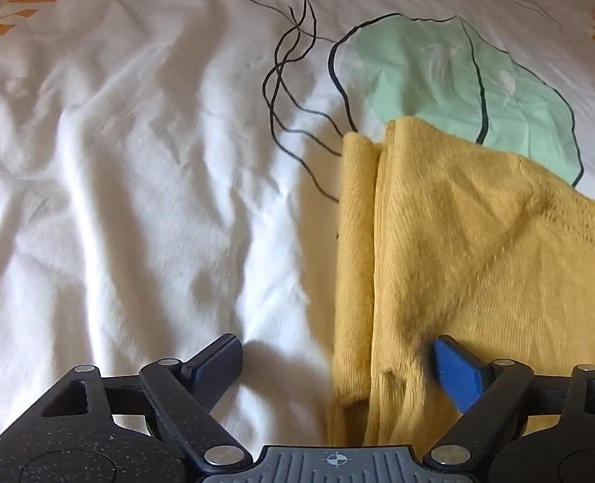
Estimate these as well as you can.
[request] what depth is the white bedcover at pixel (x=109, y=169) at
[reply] 170 mm.
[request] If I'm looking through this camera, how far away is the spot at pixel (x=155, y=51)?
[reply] 214 mm.
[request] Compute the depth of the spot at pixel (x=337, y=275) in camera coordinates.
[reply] 172 mm.
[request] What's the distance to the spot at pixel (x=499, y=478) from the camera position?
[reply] 48 mm.
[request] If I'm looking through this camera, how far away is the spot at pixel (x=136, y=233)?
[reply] 159 mm.
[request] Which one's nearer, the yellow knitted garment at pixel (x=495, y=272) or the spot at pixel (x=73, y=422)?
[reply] The spot at pixel (x=73, y=422).
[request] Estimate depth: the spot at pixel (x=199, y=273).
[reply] 159 mm.
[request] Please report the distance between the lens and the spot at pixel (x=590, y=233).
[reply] 183 mm.
